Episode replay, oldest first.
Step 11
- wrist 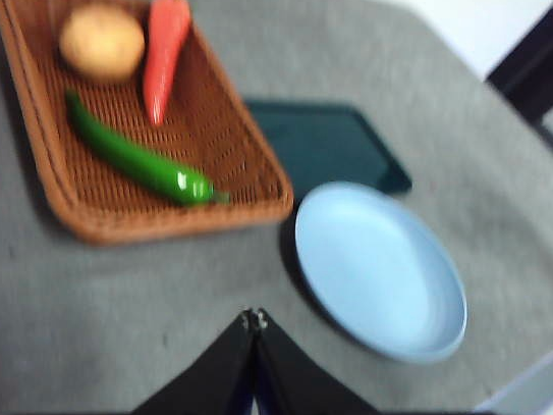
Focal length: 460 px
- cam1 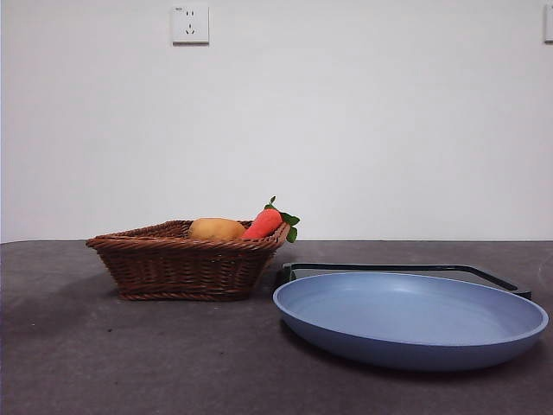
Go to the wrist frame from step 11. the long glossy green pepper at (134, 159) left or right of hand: left
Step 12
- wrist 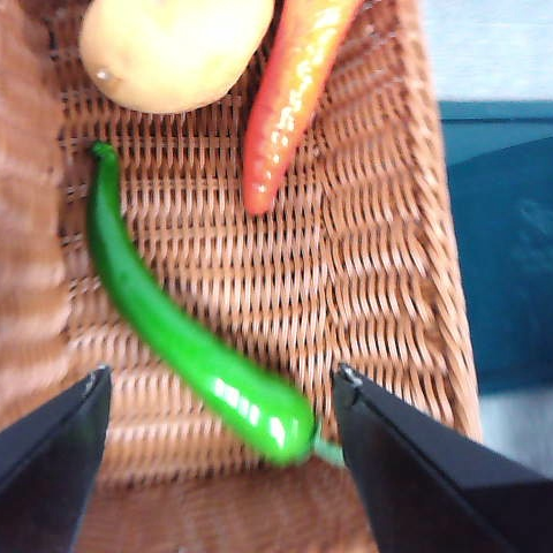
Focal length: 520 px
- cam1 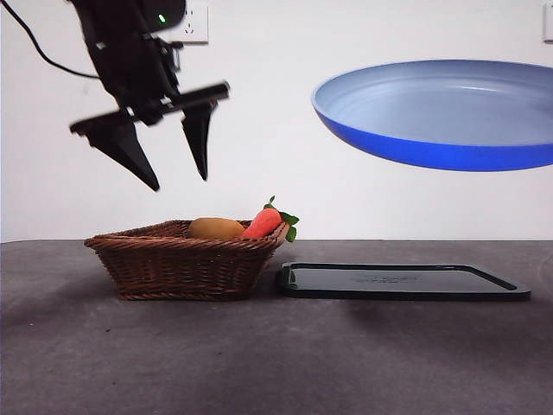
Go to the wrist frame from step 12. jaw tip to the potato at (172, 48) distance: 13.7 cm
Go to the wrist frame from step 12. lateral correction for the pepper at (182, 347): left
